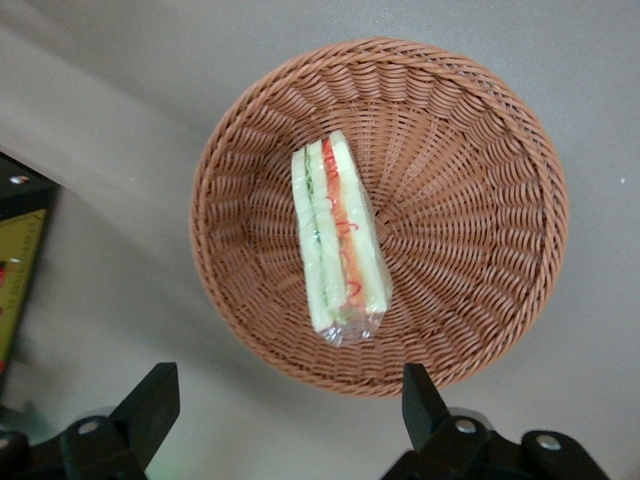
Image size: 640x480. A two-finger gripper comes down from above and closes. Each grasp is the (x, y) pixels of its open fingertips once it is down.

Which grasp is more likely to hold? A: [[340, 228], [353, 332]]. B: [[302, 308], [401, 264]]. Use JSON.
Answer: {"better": "B", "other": "slips"}

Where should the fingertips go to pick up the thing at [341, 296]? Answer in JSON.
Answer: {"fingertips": [[285, 285], [405, 258]]}

